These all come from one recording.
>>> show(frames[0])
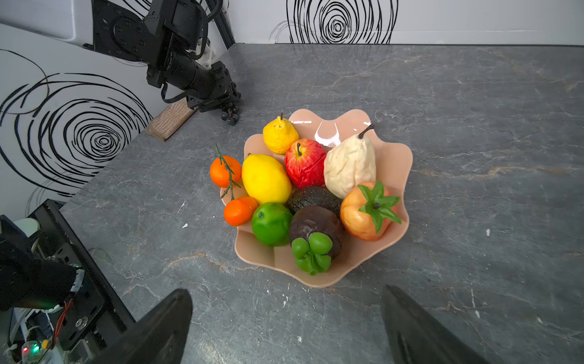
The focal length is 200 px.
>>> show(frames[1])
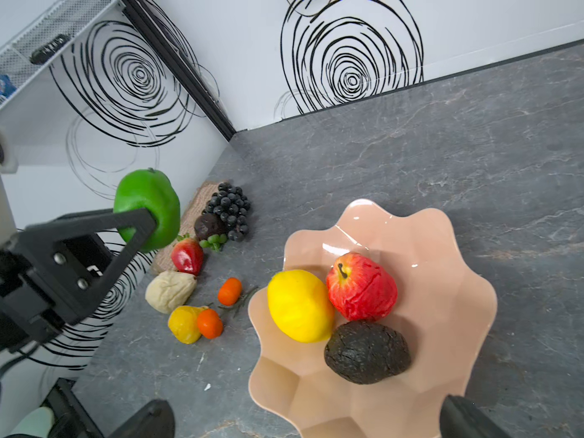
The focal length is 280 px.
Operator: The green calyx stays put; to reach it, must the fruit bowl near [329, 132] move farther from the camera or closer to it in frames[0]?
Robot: closer
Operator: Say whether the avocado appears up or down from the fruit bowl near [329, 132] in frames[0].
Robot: down
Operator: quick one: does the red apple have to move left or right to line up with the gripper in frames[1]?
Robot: left
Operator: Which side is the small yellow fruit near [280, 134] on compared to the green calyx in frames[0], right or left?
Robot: left
